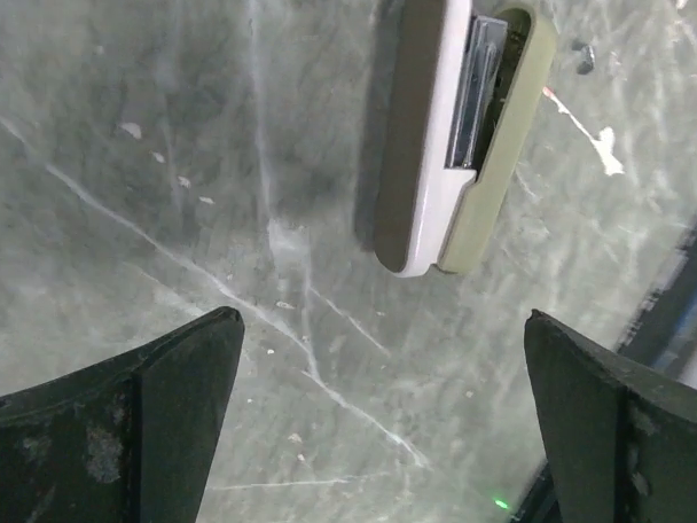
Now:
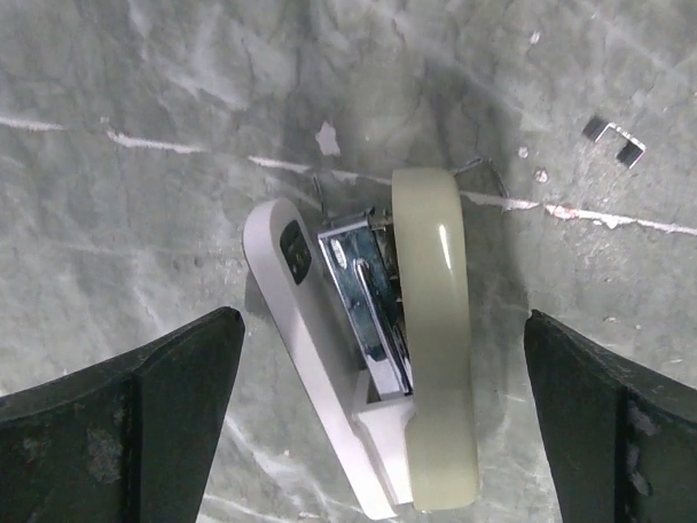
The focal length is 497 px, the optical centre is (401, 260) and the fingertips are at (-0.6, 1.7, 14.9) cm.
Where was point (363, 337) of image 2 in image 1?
[463, 111]
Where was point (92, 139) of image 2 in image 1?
out of view
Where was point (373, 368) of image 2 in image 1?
[457, 139]
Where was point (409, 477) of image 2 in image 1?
[445, 235]
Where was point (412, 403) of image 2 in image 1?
[474, 176]
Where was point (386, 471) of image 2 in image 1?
[435, 230]
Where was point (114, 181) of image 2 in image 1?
out of view
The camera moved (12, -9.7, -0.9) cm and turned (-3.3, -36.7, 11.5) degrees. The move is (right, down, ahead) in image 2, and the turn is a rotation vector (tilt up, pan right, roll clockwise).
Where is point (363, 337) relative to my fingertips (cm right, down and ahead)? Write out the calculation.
Match in image 1: (463, 111)
Lens distortion: small
Corrected for the turn = (463, 111) rotated by (3.3, 36.7, -11.5) degrees = (827, -33)
Parallax in x = 827 − 363 = 464 px
Pixels from centre = 827 − 401 = 426 px
Depth = (focal length × move right − pixels from centre × move ahead) / parallax = (497 × 12 − 426 × (-0.9)) / 464 = (5964 − (-383.4)) / 464 = 6347.4 / 464 = 13.7 cm
Right of the camera = (x − centre x) × depth / focal length = (363 − 401) × 13.7 / 497 = -1.0 cm
Down from the camera = (y − centre y) × depth / focal length = (337 − 260) × 13.7 / 497 = 2.1 cm
Offset = (right, down, depth) − fingertips = (-1.0, 2.1, 13.7) − (-0.6, 1.7, 14.9) = (-0.4, 0.4, -1.2) cm
If I closed now, would that point be between the fingertips? yes
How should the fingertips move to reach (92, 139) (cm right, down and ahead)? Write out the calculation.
Match in image 1: out of view, so can't triangulate
Estimated depth ≈ 14.0 cm
Right of the camera = (x − centre x) × depth / focal length = (92 − 401) × 14.0 / 497 = -8.7 cm
Down from the camera = (y − centre y) × depth / focal length = (139 − 260) × 14.0 / 497 = -3.4 cm
Offset = (right, down, depth) − fingertips = (-8.7, -3.4, 14.0) − (-0.6, 1.7, 14.9) = (-8.1, -5.1, -0.9) cm
If I closed now, would that point be between the fingertips? no
